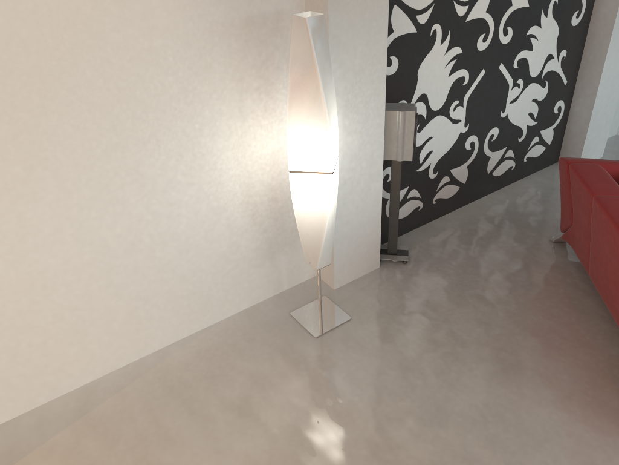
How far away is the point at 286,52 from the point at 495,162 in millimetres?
2324

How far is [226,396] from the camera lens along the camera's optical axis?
9.35ft

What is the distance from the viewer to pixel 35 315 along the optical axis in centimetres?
262

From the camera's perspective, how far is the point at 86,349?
287 cm

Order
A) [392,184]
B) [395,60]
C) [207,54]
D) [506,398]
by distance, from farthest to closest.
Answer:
1. [392,184]
2. [395,60]
3. [506,398]
4. [207,54]

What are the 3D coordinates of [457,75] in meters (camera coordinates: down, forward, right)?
(-1.08, 3.69, 1.02)

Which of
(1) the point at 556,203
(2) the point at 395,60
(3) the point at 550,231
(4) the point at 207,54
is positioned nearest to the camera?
(4) the point at 207,54

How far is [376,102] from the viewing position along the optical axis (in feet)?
10.1

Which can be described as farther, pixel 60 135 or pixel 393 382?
pixel 393 382

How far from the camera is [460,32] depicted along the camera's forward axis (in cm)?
352

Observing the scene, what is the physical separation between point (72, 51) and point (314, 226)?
1.41m

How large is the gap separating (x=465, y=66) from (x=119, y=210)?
8.18 feet

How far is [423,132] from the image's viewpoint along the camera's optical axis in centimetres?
373

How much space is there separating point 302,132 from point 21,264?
1.45 meters

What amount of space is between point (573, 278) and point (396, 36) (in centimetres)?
195

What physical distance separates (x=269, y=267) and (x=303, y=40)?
150cm

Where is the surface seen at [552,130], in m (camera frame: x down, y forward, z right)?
(-0.90, 4.73, 2.14)

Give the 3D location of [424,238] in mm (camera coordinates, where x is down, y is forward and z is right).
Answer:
(43, 4038, 863)

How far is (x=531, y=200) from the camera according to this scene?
4.44 metres

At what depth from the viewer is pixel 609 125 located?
487 centimetres

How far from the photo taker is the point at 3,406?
2.73m

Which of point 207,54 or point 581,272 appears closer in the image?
point 207,54

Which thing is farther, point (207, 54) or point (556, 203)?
point (556, 203)
